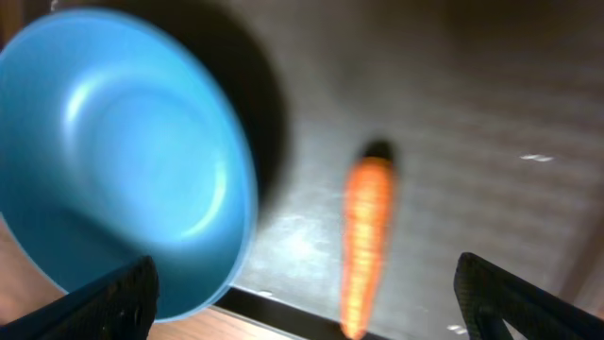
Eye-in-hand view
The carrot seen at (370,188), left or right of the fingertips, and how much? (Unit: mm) 41 mm to the right, more or less.
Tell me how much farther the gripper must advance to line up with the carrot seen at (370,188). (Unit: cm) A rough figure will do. 9 cm or so.
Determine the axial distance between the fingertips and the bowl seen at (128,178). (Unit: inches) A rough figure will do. 6 in forward.
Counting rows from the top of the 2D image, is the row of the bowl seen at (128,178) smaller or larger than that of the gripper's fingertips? The row number is smaller for the bowl seen at (128,178).
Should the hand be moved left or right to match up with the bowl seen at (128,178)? The answer is left.
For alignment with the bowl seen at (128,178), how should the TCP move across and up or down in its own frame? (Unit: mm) The gripper should go 138 mm to the left and 37 mm down.
